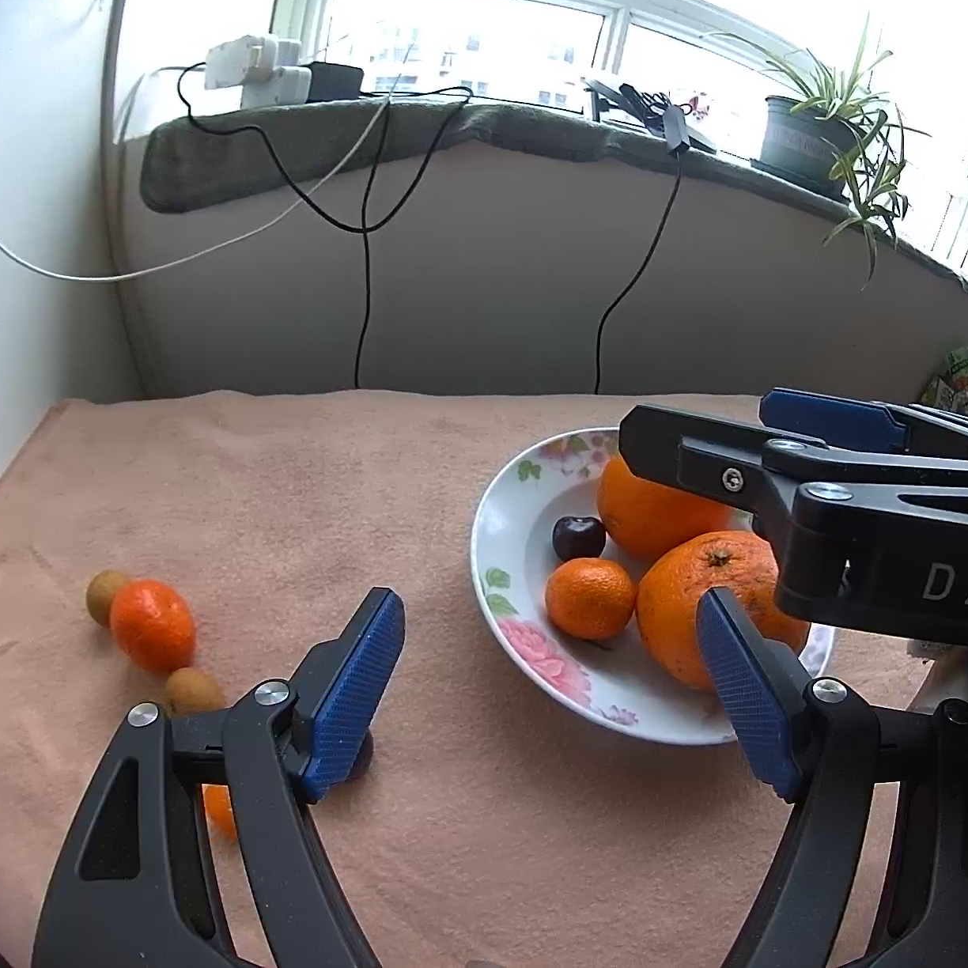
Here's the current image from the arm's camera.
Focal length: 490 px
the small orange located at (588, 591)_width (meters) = 0.04
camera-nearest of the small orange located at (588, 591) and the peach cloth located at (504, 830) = peach cloth
